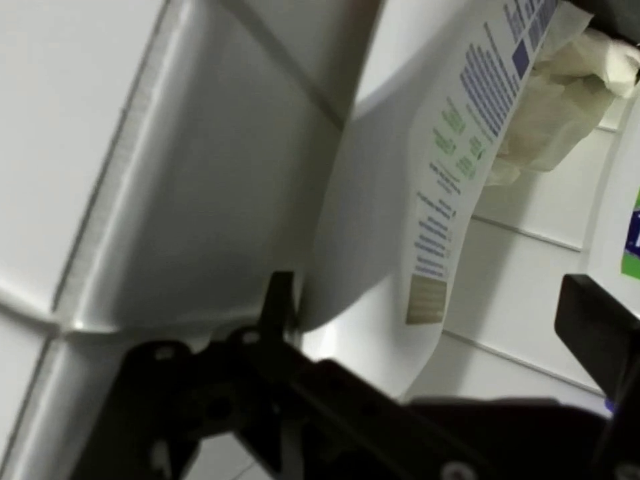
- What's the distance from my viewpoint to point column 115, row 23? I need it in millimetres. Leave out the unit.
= 97
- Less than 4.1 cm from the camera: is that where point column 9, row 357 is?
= no
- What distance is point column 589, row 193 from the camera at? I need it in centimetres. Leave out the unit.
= 26.8
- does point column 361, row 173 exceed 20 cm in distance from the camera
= no
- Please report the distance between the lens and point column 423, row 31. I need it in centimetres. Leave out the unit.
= 13.8
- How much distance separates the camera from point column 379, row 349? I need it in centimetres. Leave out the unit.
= 15.3
